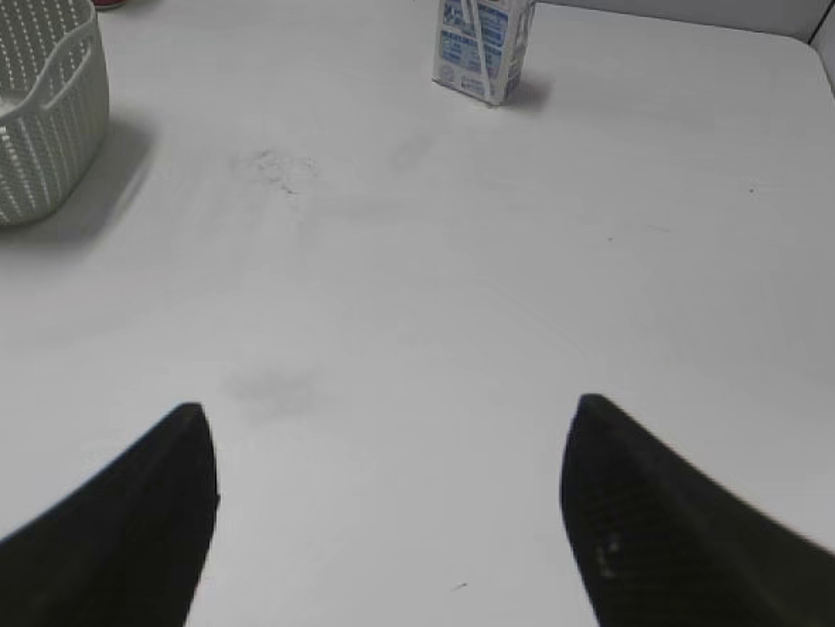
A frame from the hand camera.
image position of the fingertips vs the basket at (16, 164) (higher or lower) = Lower
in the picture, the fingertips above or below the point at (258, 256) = Below
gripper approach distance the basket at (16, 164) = 28cm
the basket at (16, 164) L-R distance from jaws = Left: 20cm
